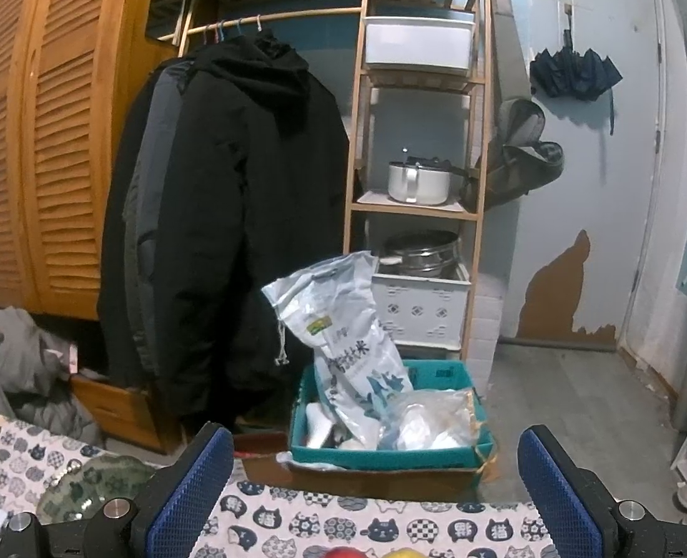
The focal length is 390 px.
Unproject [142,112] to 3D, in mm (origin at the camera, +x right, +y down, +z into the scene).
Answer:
(-431, -365, 688)

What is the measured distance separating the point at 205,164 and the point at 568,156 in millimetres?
1436

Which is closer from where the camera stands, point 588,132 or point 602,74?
point 602,74

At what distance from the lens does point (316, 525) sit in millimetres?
417

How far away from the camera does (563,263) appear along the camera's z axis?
1.536m

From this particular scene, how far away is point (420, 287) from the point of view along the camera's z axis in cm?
82.2

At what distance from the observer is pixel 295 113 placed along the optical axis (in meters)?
0.837

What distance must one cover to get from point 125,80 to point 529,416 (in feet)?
5.111

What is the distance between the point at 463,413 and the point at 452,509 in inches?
7.72

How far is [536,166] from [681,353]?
48.63 inches

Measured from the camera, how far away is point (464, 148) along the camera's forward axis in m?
1.031

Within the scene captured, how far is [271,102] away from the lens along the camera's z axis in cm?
74.3

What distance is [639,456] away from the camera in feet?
2.975

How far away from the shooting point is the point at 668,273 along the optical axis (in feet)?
4.192

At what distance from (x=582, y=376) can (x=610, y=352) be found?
35.8cm

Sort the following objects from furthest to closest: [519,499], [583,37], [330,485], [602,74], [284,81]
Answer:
[583,37] → [602,74] → [519,499] → [284,81] → [330,485]

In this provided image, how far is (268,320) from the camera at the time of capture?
727 millimetres

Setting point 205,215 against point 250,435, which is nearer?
point 205,215

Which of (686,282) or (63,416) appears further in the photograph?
(686,282)

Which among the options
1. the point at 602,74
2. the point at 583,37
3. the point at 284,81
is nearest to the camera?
the point at 284,81

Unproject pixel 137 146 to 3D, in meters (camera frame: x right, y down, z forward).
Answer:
(-0.430, -0.286, 0.691)

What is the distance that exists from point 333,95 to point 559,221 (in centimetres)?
111.0

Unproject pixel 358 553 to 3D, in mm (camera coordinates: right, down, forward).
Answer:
(10, 289, 333)
